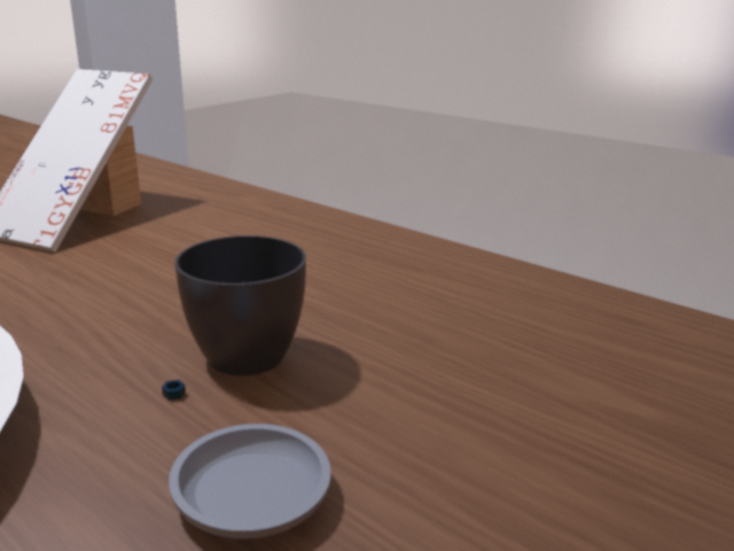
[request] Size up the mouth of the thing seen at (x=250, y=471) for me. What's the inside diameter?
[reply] 5.4 cm
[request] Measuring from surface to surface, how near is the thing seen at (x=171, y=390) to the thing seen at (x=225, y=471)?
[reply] 4.6 cm
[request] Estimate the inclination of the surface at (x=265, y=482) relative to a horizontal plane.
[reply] 0°
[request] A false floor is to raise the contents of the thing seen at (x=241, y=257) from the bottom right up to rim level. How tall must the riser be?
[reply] 4.9 cm
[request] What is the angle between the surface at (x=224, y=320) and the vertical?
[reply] 7°
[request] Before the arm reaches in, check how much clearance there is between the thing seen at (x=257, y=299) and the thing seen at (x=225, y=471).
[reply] 4.8 cm
